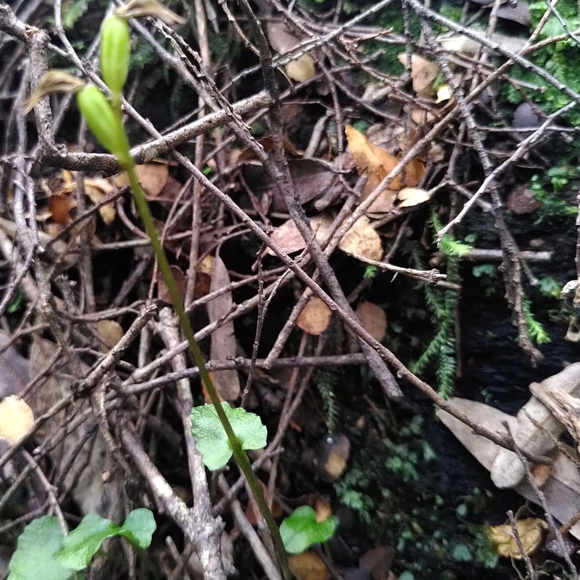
### If I'm looking through this camera, how far away is the green seed capsule @ x=115, y=52?
(A) 5 cm
(B) 9 cm
(B) 9 cm

### What does the green seed capsule @ x=115, y=52 measure lengthwise? I need it in cm.
1 cm

### How far away from the viewer does the slender green stem @ x=199, y=360 sit?
(A) 12 cm
(B) 19 cm
(A) 12 cm

### Find the distance between the slender green stem @ x=199, y=360 and the green seed capsule @ x=115, y=52.
(A) 4 cm
(B) 6 cm
(C) 1 cm
(D) 2 cm
(B) 6 cm

